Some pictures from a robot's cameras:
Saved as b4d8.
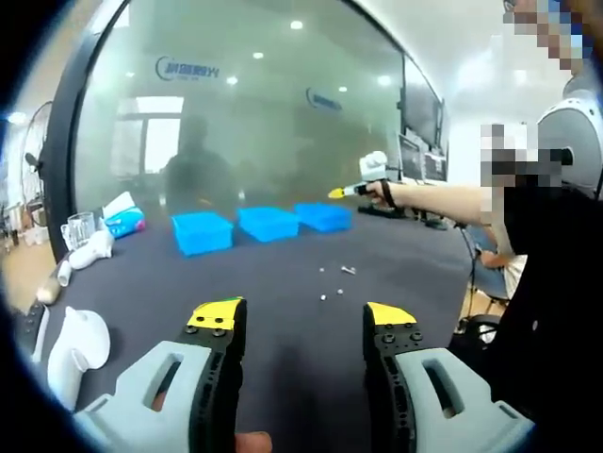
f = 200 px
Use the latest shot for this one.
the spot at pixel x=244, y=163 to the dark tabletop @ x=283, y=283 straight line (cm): 52.5
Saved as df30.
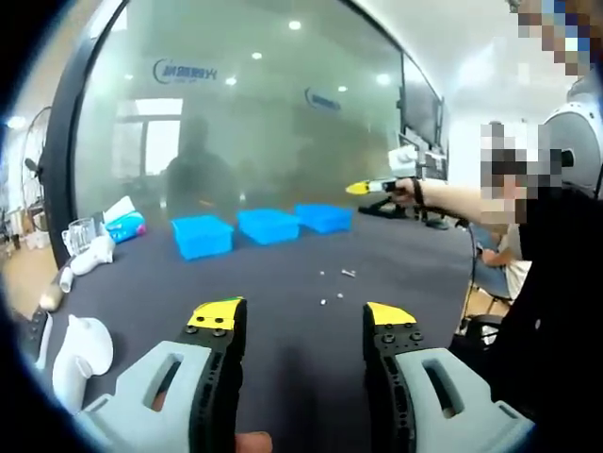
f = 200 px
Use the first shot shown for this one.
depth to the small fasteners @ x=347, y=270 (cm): 34.4
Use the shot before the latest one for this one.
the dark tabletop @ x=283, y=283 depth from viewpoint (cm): 29.3
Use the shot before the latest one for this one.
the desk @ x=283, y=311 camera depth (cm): 22.6
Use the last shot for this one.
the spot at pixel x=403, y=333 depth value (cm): 7.0
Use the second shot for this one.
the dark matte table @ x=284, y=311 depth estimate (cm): 23.4
